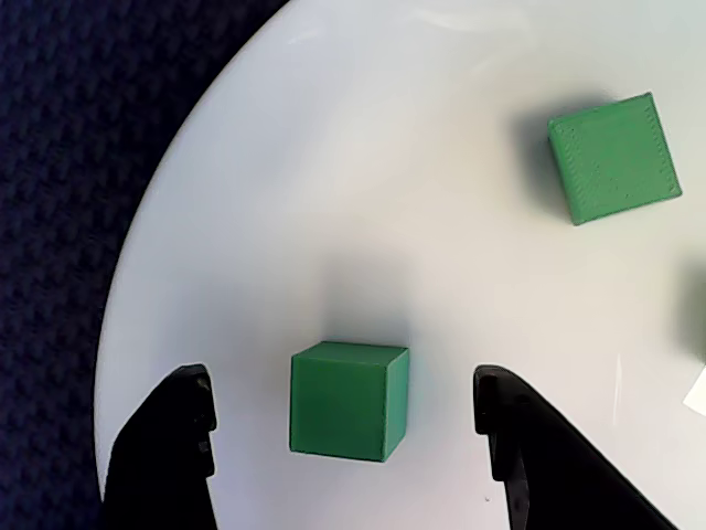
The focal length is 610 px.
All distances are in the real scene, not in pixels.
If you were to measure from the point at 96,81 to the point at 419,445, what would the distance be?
0.421ft

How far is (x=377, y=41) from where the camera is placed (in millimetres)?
130

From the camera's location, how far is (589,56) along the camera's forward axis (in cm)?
12.4

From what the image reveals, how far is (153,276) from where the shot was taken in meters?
0.139

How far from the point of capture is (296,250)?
137 millimetres

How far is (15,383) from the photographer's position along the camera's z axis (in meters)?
0.142

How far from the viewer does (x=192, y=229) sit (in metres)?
0.138

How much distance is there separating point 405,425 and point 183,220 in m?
0.071

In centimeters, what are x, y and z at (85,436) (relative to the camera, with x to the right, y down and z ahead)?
(-9.1, 5.1, 14.7)

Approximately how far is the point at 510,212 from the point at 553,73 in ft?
0.109

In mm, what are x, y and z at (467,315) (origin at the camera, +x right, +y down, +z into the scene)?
(15, 12, 132)

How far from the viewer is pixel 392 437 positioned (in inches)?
4.68

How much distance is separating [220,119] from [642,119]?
9.3 centimetres

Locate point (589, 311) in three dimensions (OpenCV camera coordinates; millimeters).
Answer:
(42, 11, 127)

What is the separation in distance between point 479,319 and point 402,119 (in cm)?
4.7

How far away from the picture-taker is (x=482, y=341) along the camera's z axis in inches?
5.18

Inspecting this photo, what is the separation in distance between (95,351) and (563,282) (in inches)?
4.85

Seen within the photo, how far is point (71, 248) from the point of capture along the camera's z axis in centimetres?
14.4
